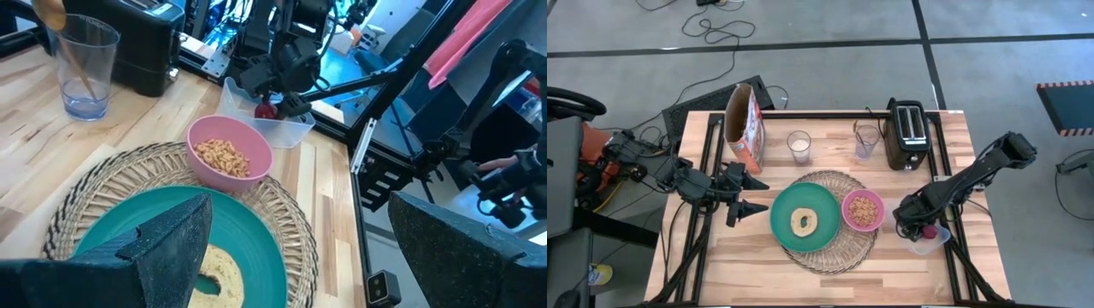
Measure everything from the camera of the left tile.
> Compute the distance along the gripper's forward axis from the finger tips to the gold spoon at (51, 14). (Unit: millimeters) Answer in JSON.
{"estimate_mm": 275}
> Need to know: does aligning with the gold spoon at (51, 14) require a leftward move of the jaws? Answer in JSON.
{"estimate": true}
